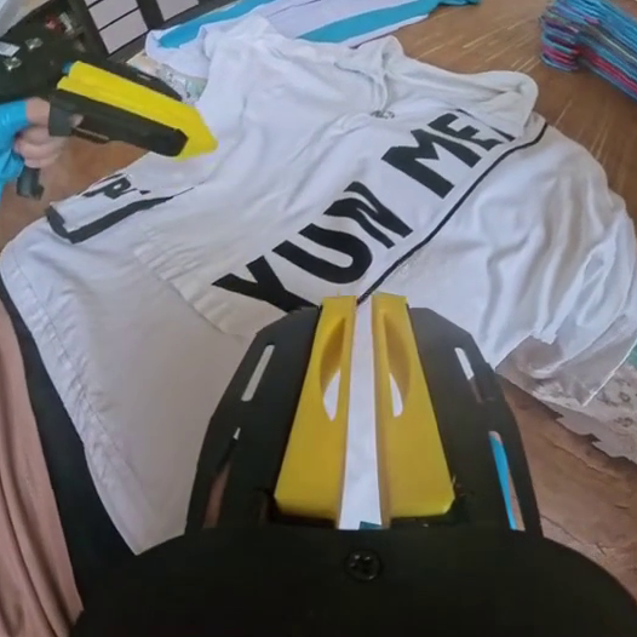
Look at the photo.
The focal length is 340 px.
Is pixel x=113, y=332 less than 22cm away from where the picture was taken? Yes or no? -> No.
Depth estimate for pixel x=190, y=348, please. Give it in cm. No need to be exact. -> 28cm.
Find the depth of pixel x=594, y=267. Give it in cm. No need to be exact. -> 32cm.
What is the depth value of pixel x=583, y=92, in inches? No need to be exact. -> 19in.
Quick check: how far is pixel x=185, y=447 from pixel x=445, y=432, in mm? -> 212mm.
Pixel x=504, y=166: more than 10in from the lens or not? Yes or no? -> Yes.
